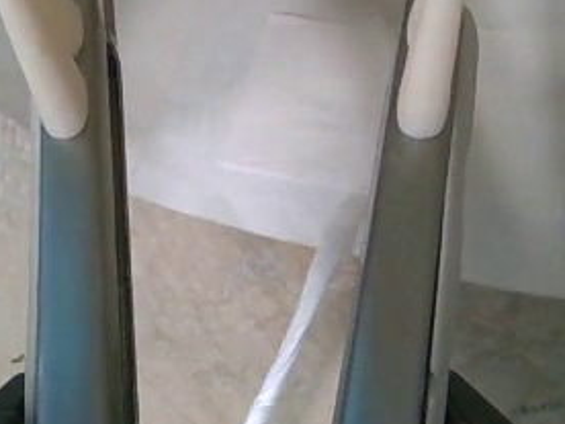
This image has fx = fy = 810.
Work out which of the spot at (146, 74) and the spot at (89, 379) is closer to the camera. Answer in JSON.
Answer:
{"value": "spot at (89, 379)"}
Length of the straight line joining the spot at (261, 15) and the spot at (146, 74)? (Unit: centimetres) Answer in JSON.
Answer:
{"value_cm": 3.3}
How far is the spot at (89, 379) from the spot at (44, 267)? (Unit: centimetres) Answer in JSON.
Answer:
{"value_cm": 1.4}
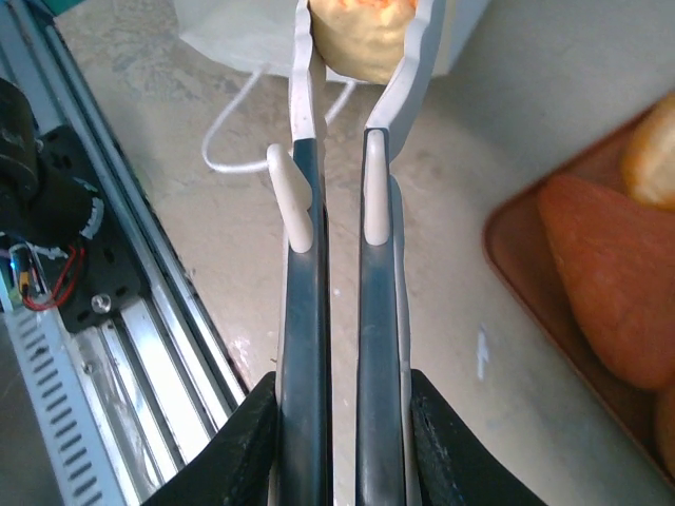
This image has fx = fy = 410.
Work out which of the spot at (103, 80) and the spot at (651, 122) is closer to the camera. Answer in JSON.
Answer:
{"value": "spot at (651, 122)"}
Length of the straight line joining the spot at (225, 208) and the spot at (103, 80)? (Unit: centimetres) Answer in JSON.
Answer:
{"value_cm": 20.7}
How far is the spot at (651, 122) from the spot at (520, 59)? (Unit: centimetres) Answer in JSON.
Answer:
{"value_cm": 12.0}
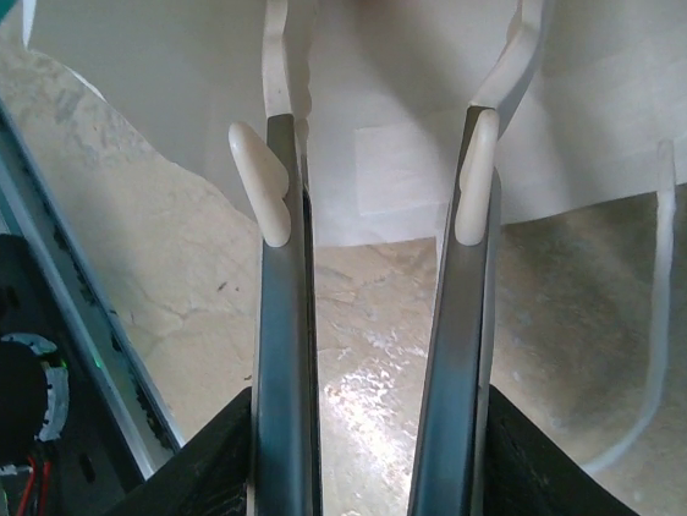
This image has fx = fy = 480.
Work out which of the spot at (406, 160) and the spot at (635, 135) is closer to the camera. Answer in JSON.
Answer:
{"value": "spot at (635, 135)"}
Length of the straight line joining the spot at (537, 416) and the spot at (192, 185)? (Unit: centimetres) Answer in JSON.
Answer:
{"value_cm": 19.2}
How far is the spot at (635, 135) from the spot at (407, 217)? (Unit: centimetres) Answer in JSON.
Answer:
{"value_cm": 8.9}
